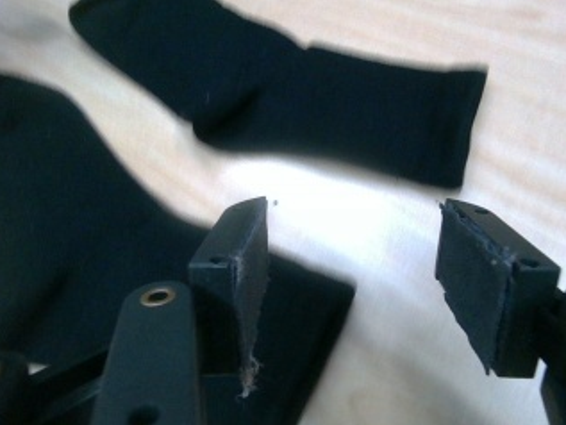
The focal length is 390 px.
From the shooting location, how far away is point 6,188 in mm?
210

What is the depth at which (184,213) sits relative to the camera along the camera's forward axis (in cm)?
18.7

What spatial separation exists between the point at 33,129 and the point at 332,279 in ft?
0.623

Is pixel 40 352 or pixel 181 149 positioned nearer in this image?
pixel 40 352

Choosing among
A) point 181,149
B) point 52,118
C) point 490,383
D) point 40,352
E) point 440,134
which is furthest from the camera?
point 52,118

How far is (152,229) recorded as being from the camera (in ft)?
0.599

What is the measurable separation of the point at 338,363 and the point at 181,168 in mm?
121

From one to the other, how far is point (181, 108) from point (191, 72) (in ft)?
0.086

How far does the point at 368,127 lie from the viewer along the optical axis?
0.189 metres

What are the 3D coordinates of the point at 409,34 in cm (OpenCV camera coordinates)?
(7.6, -10.6, 22.5)

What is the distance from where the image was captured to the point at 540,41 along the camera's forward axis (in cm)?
20.5

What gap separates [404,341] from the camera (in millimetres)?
142

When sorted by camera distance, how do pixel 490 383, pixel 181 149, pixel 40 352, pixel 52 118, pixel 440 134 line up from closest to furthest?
pixel 490 383 → pixel 40 352 → pixel 440 134 → pixel 181 149 → pixel 52 118

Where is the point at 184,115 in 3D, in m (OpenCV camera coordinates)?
(-0.053, -0.053, 0.218)

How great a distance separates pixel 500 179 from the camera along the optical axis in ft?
0.551

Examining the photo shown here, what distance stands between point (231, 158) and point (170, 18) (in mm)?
120

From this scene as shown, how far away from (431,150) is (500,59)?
3.11 inches

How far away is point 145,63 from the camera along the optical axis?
0.799ft

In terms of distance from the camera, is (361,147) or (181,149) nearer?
(361,147)

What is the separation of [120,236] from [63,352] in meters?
0.052

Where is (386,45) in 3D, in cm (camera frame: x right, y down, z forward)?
(6.1, -9.8, 22.2)

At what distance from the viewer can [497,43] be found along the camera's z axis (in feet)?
0.688

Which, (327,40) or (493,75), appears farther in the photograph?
(327,40)
